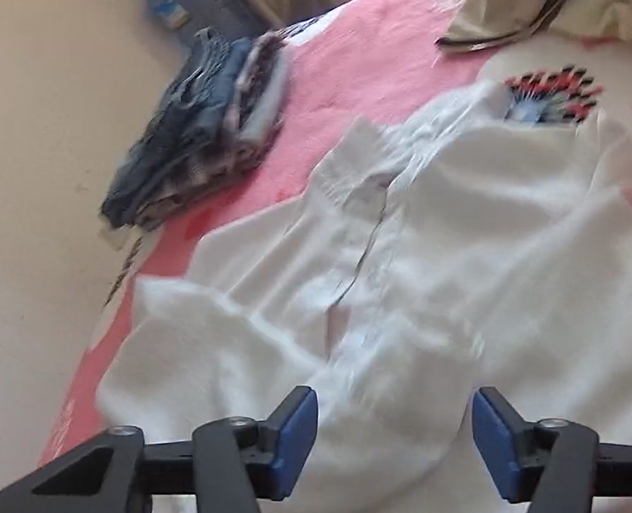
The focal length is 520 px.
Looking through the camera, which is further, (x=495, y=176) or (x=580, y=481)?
(x=495, y=176)

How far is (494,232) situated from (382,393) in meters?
0.12

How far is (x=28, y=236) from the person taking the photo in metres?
1.26

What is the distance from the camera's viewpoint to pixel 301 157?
558 mm

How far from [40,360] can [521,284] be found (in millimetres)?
1302

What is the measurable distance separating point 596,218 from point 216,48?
55.8 centimetres

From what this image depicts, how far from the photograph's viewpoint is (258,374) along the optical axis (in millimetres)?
366

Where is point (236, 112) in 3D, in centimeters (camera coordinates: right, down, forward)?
(-9.7, -17.1, 60.4)

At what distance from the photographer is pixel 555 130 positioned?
1.010ft

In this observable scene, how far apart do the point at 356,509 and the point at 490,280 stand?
138 mm

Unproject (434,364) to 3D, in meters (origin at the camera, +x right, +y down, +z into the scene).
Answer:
(0.057, 0.052, 0.244)

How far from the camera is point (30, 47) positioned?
1.31 metres

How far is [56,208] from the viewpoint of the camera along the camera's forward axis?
134.0 centimetres

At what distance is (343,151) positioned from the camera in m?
0.46

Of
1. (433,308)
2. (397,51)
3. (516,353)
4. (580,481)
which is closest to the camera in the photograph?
(580,481)

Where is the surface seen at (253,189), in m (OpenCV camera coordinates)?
(-0.070, -0.075, 0.581)

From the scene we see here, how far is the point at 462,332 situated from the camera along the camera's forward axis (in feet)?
0.85

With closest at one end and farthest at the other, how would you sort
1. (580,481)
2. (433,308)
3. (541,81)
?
(580,481)
(433,308)
(541,81)

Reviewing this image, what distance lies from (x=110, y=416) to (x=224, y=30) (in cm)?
156.0

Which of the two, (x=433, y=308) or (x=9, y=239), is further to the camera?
(x=9, y=239)

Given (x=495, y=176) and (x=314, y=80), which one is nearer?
(x=495, y=176)

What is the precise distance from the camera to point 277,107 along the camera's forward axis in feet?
2.11

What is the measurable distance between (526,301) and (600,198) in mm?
65
